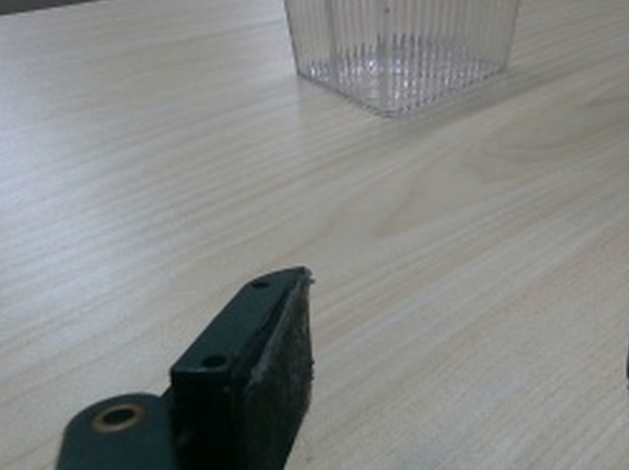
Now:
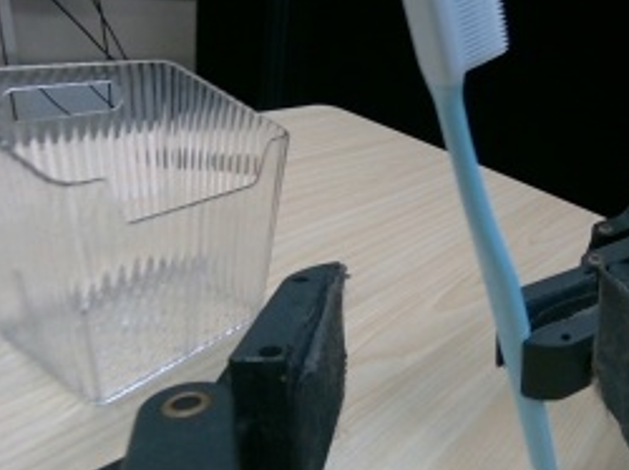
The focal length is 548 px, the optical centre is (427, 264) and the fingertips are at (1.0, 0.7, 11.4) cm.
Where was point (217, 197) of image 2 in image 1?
out of view
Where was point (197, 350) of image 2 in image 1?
[456, 96]
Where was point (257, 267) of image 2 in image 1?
[503, 40]
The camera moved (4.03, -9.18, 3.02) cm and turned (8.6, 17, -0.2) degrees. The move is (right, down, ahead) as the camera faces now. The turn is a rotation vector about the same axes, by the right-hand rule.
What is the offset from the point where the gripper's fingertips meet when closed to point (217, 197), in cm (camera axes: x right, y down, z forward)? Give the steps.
Match in image 1: out of view, so can't triangulate
Depth by eye ~ 22.8 cm
Right of the camera = (x - centre x) * depth / focal length = (217 - 427) * 22.8 / 548 = -8.7 cm
Down from the camera = (y - centre y) * depth / focal length = (197 - 264) * 22.8 / 548 = -2.8 cm
From the fingertips = (right, down, depth) - fingertips = (-8.7, -2.8, 22.8) - (1.0, 0.7, 11.4) = (-9.7, -3.5, 11.4) cm
Would the fingertips close on that exact spot? no
